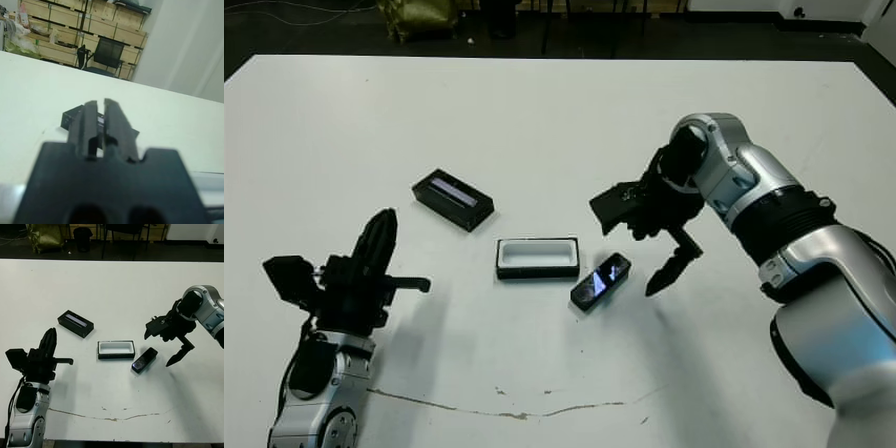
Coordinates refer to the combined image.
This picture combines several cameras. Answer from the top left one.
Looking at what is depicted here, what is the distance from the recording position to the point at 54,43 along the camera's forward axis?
2.35 m

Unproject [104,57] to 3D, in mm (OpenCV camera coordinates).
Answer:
(-113, -788, 2282)

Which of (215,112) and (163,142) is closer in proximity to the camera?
(163,142)

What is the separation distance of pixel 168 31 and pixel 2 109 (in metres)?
2.64

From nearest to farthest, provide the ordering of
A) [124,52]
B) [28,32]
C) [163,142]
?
[163,142] < [28,32] < [124,52]

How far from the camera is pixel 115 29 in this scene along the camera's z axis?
2511 millimetres

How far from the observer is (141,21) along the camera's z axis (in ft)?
8.59

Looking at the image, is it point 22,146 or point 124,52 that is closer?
point 22,146

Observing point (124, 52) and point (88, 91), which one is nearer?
point (88, 91)

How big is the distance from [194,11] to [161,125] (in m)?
2.64

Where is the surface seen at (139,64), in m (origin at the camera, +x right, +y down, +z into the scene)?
(0.433, -0.750, 2.562)

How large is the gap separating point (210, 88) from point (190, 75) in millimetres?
379

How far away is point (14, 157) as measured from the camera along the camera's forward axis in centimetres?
16.0

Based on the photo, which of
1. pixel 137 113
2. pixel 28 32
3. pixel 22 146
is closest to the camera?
pixel 22 146

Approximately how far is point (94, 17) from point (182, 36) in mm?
1350

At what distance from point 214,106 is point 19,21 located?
9.104 ft

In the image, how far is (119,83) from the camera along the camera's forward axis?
60.0 cm

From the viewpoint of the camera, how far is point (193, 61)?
2583 millimetres

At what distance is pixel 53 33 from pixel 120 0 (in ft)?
3.66

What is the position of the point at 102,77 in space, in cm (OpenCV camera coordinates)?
(-3.9, -13.5, 62.1)

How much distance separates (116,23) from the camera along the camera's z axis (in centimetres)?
248.3

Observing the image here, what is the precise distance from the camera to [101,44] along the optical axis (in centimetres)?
222.5

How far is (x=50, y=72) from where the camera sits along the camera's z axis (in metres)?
0.49
